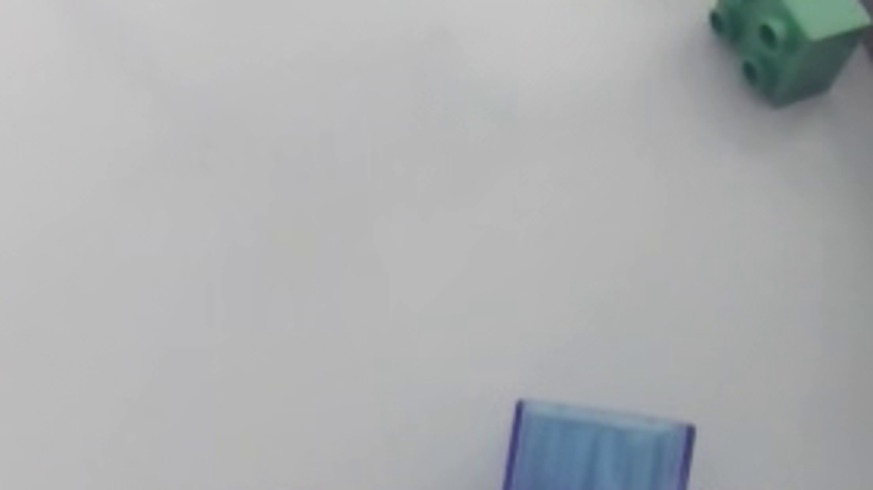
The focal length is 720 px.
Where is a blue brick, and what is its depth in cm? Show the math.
Location: (605, 469)
Opposite edges: (508, 462), (687, 488)
Apparent size = sqrt((687 - 508)**2 + (488 - 462)**2) = 181 px
Real size ~ 3.1 cm
Depth = focal length * real size / apparent size = 720 * 3.1 / 181 = 12.3 cm
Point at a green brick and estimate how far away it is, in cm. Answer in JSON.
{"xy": [789, 11], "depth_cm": 13.4}
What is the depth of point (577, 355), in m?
0.15
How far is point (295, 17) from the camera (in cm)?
17.6
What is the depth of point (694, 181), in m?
0.16
